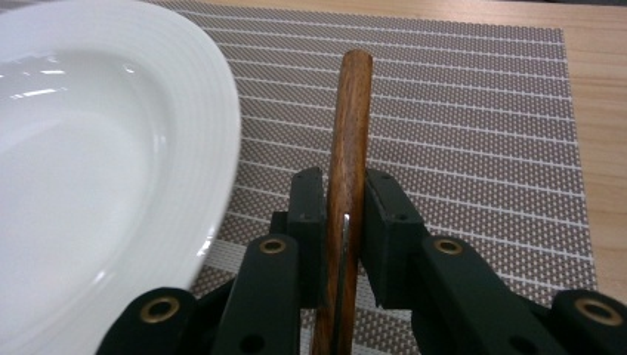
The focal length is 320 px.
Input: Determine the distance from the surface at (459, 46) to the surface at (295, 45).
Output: about 9.0 cm
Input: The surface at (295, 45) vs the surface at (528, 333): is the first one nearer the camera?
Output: no
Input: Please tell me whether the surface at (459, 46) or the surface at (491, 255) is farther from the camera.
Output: the surface at (459, 46)
